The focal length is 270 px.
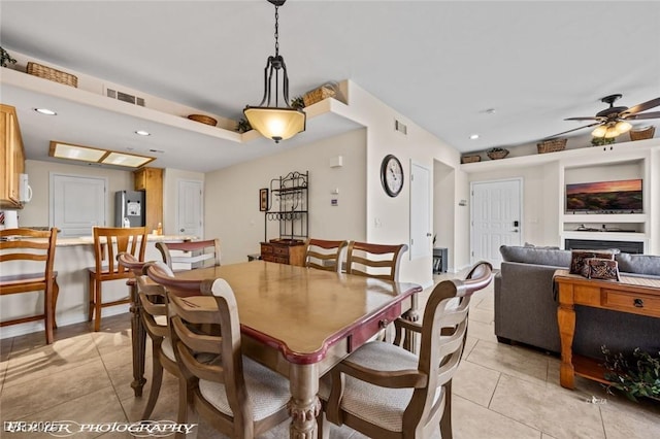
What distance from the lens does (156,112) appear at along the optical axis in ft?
10.2

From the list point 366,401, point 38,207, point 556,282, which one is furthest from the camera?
point 38,207

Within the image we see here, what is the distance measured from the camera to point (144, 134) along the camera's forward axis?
3.58m

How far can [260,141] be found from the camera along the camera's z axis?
3988mm

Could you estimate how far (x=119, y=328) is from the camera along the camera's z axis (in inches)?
114

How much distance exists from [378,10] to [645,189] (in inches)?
232

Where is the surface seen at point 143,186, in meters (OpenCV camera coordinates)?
(-3.94, -0.71, 5.67)

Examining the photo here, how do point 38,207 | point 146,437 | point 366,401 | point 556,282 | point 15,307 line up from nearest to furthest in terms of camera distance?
1. point 366,401
2. point 146,437
3. point 556,282
4. point 15,307
5. point 38,207

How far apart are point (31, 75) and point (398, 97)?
3.76 metres

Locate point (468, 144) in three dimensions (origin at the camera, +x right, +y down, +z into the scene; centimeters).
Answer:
(306, -165, 591)

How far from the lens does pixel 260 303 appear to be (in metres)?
1.32

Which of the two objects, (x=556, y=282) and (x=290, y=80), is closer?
(x=556, y=282)

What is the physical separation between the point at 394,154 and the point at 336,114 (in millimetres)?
1286

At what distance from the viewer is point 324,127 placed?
133 inches

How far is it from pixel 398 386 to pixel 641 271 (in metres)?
2.37

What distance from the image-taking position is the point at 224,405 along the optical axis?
40.9 inches

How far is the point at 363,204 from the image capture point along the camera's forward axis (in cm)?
342

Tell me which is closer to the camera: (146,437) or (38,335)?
(146,437)

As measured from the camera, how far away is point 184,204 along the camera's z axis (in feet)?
19.9

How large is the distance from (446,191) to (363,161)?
3.46 meters

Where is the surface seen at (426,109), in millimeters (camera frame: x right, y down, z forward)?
(1438, -1638, 3992)

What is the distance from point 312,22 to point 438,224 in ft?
16.6

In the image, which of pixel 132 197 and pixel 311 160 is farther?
pixel 132 197
